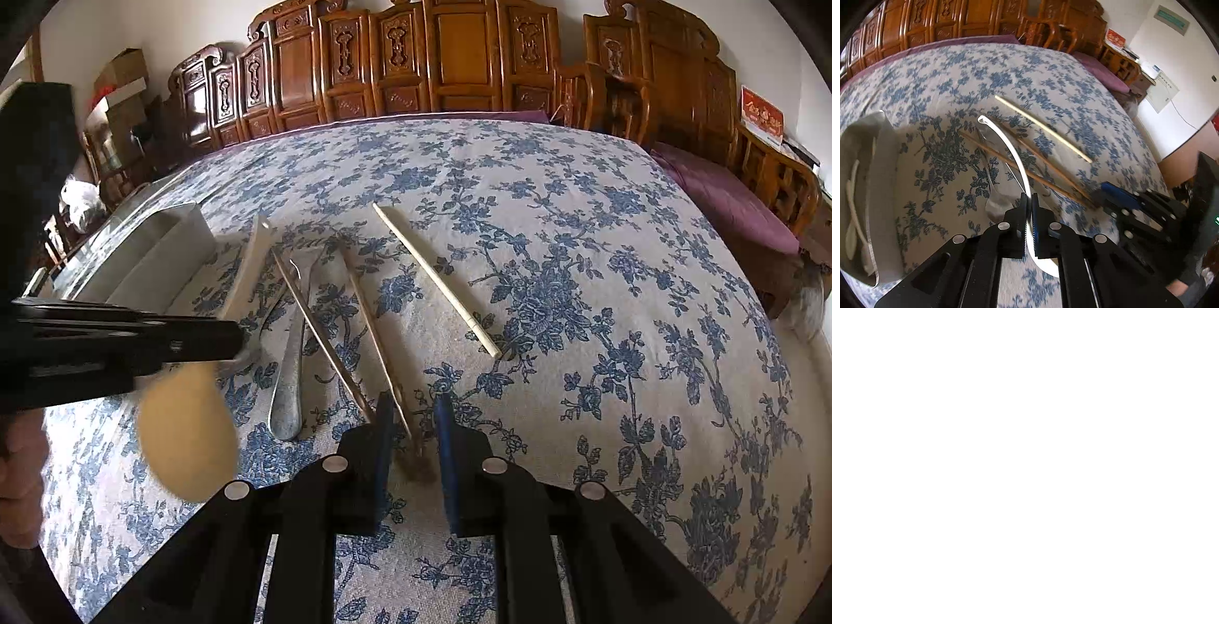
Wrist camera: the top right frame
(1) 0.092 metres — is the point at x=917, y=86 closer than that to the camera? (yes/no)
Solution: no
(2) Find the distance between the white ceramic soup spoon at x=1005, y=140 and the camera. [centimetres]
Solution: That's 16.0 centimetres.
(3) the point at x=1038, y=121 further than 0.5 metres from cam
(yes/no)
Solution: no
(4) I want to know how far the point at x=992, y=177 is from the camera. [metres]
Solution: Looks like 0.168 metres.
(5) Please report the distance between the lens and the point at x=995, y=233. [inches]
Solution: I'd estimate 2.9 inches.
